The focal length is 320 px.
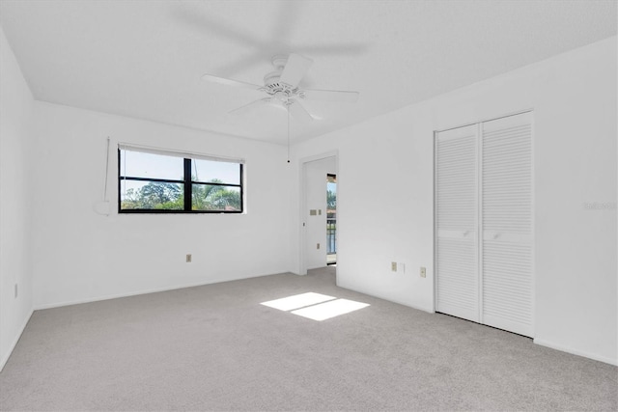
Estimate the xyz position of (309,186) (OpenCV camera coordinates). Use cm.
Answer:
(1, -37, 598)

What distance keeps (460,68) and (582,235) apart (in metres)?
1.63

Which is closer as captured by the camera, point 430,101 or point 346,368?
point 346,368

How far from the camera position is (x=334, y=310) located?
11.4 feet

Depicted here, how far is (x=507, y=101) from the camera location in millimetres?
2824

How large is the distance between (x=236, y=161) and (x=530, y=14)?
4.11m

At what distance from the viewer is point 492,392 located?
1895 millimetres

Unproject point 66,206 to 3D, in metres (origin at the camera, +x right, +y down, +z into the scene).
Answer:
(-2.85, 0.01, 3.70)

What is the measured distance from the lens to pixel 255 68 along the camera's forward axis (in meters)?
2.70

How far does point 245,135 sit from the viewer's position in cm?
503

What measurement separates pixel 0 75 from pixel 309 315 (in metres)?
3.15

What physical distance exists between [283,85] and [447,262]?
2430mm

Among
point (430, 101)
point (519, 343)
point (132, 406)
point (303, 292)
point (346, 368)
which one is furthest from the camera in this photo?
point (303, 292)

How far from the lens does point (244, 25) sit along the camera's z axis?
2.10m

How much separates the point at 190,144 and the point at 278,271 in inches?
101

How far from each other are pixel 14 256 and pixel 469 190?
4.14 meters

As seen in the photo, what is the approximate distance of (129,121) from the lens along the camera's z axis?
13.5ft

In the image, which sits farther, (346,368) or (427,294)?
(427,294)

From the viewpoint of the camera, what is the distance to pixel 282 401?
181cm

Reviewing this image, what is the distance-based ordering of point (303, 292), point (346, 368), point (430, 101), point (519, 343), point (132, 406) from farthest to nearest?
point (303, 292)
point (430, 101)
point (519, 343)
point (346, 368)
point (132, 406)

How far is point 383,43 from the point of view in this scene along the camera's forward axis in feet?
7.66

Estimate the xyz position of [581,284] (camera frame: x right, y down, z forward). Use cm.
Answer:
(204, 59, 237)
